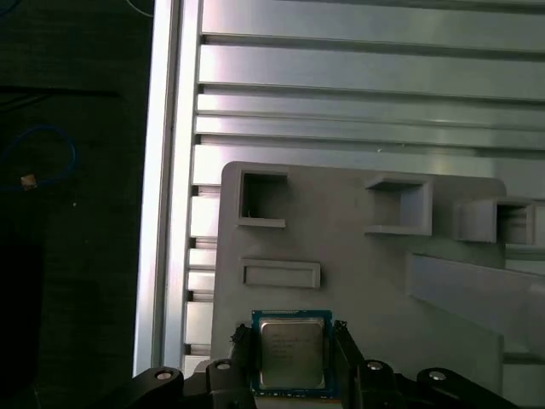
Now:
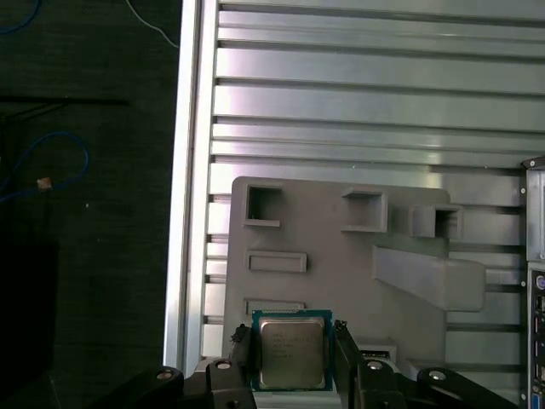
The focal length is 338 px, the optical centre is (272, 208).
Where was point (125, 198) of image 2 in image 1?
[115, 196]
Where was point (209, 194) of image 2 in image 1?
[192, 185]
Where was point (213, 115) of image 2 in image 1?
[198, 83]
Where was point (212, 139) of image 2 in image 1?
[196, 114]
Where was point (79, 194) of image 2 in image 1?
[66, 192]
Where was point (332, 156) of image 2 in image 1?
[351, 136]
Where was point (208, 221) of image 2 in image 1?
[191, 221]
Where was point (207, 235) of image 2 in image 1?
[189, 238]
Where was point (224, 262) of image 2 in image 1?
[211, 274]
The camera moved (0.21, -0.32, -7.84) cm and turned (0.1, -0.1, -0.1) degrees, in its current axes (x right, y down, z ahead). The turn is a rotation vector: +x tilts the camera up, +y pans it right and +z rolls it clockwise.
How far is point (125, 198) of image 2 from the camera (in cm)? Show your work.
Same point in image 1: (115, 196)
Lens distortion: small
With the camera's turn undone = (115, 196) rotated by (-0.1, 0.1, 0.1) degrees = (116, 196)
Parallax in x = 116 - 125 = -9 px, too small to triangulate
Estimated depth ≈ 119.8 cm
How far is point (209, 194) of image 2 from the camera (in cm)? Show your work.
Same point in image 1: (192, 185)
Lens distortion: small
With the camera's turn undone = (192, 185) rotated by (-0.1, 0.1, 0.1) degrees = (193, 185)
Parallax in x = 193 - 209 = -16 px
Pixels from centre = 193 - 272 = -79 px
Depth = (focal length × move right - pixels from centre × move ahead) / parallax = (338 × 0.21 - (-79) × (-7.84)) / (-16) = (70.98 - 619.36) / (-16) = -548.38 / (-16) = 34.3 cm
